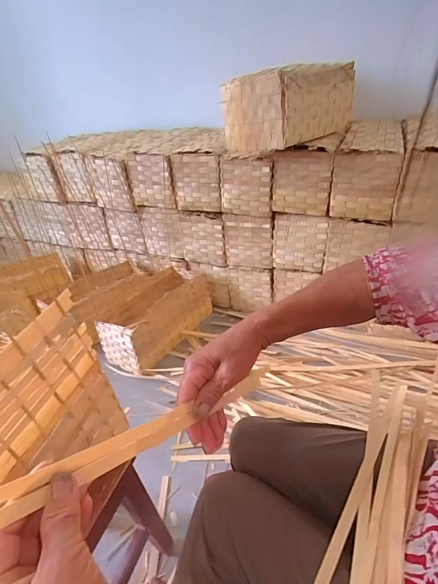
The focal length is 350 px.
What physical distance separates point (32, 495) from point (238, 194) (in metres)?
1.057

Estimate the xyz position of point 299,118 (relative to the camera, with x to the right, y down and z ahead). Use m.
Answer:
(0.219, -0.473, 0.942)

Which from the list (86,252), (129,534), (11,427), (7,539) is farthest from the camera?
(86,252)

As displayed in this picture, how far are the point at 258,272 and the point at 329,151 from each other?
0.484 metres

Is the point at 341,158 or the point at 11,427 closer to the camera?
the point at 11,427

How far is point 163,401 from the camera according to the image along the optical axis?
1106 mm

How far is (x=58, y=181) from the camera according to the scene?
143.9cm

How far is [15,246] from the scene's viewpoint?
1.798 metres

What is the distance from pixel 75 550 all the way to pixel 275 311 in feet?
0.946

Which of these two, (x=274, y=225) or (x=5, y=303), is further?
(x=5, y=303)

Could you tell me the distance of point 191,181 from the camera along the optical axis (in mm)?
1213

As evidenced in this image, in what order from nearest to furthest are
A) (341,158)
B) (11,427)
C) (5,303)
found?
(11,427) → (341,158) → (5,303)

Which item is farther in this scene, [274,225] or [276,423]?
[274,225]

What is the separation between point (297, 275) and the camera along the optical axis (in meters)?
1.265

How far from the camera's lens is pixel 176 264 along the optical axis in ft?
4.680

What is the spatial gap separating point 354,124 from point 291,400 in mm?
928

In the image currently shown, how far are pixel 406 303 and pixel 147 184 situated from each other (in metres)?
1.085

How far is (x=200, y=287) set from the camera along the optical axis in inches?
52.66

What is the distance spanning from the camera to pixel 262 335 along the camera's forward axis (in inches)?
15.93

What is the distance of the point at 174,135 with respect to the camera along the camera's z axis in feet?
4.450

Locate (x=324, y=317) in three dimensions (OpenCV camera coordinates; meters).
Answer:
(0.129, 0.031, 0.424)

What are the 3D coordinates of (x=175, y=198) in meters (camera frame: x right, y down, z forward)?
(-0.162, -0.347, 1.286)

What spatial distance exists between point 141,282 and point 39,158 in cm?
67.3
